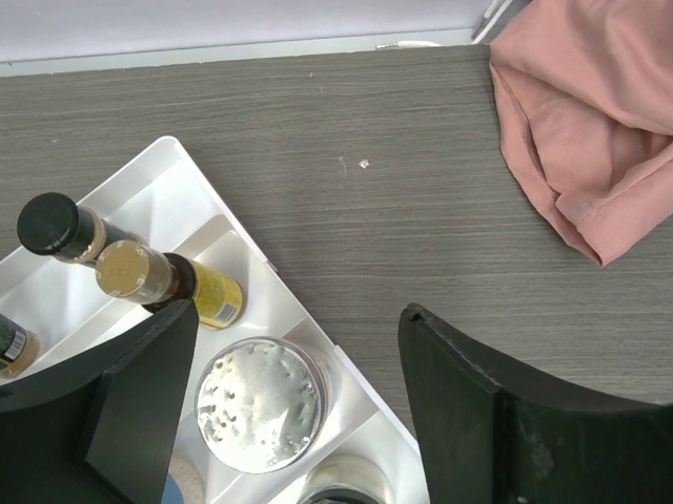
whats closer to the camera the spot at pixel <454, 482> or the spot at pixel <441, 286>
spot at pixel <454, 482>
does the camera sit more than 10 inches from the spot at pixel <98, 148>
yes
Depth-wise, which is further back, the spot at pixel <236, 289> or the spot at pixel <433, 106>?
spot at pixel <433, 106>
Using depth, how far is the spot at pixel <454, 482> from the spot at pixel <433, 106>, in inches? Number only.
13.4
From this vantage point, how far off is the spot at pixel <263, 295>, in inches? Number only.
13.9
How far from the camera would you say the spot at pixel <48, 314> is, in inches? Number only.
14.2
